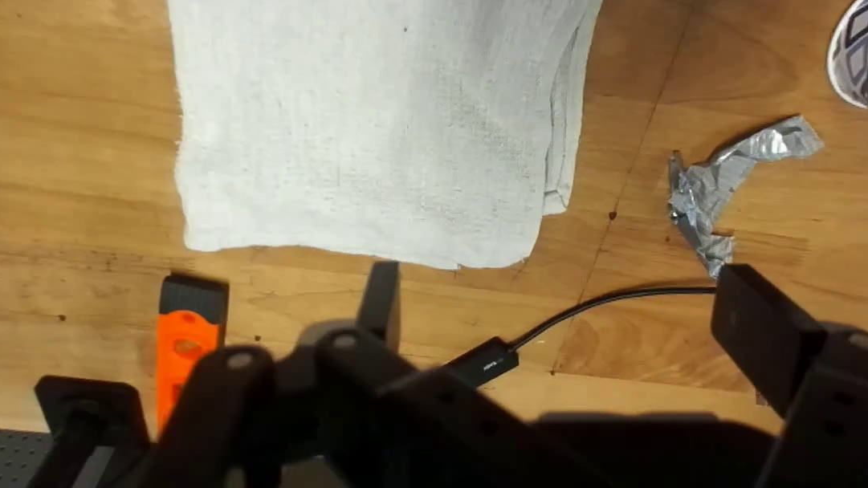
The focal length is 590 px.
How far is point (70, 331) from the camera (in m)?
0.437
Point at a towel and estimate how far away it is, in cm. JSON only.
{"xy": [383, 27], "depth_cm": 30.3}
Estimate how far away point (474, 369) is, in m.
0.443
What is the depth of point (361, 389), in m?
0.100
